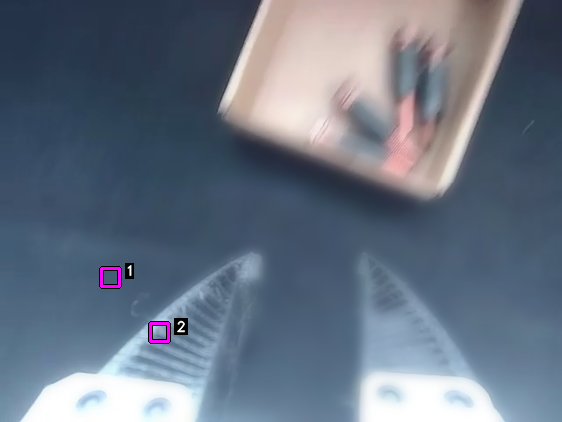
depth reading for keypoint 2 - 9.5 centimeters
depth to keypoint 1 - 32.0 centimeters
